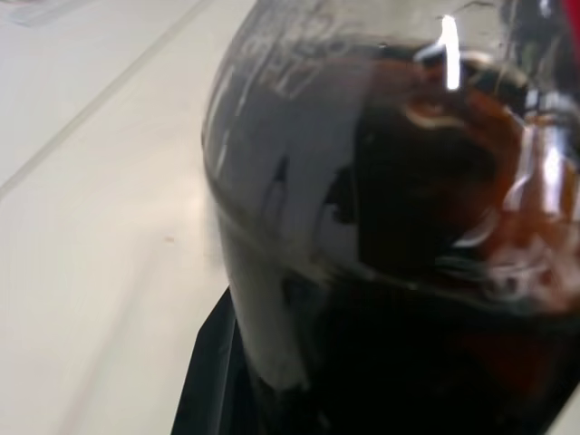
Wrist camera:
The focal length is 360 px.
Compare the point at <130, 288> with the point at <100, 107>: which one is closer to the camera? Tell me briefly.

It's the point at <130, 288>.

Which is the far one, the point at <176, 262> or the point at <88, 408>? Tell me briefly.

Looks like the point at <176, 262>.

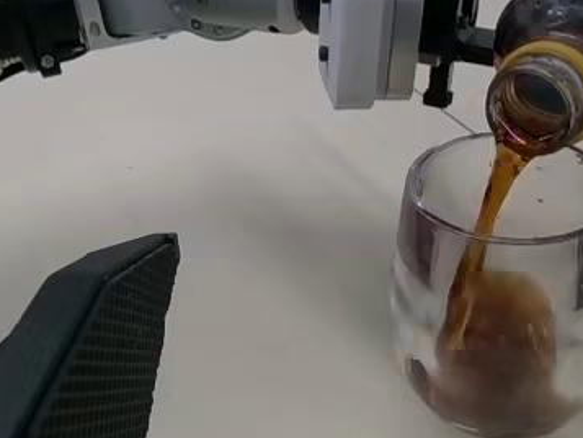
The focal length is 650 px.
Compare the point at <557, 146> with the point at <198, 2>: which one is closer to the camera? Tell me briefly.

It's the point at <557, 146>.

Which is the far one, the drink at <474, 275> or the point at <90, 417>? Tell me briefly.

Looks like the drink at <474, 275>.

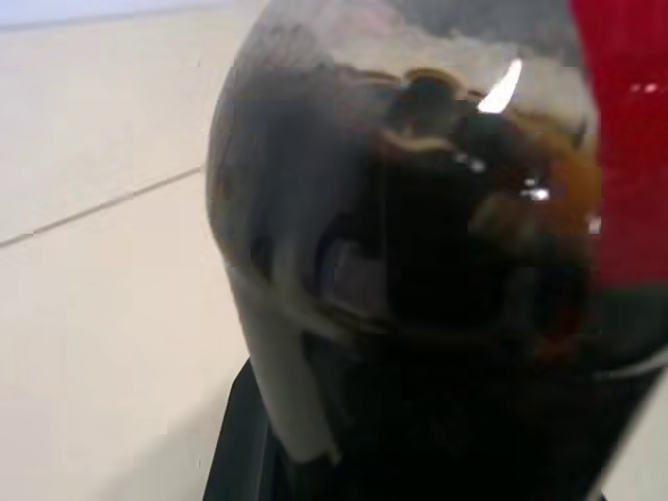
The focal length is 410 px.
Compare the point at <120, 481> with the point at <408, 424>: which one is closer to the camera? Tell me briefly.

It's the point at <408, 424>.

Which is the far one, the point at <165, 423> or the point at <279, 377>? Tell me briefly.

Looks like the point at <165, 423>.

